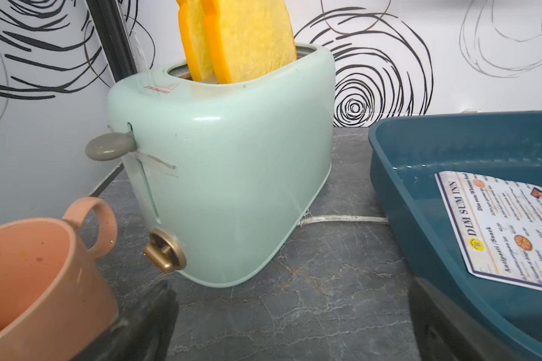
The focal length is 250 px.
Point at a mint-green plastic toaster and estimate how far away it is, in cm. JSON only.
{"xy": [224, 150], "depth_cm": 15.7}
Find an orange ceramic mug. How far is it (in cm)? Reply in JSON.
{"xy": [45, 318], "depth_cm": 13.0}
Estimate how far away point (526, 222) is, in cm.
27.3
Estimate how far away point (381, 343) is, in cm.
19.2
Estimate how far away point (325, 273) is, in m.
0.238
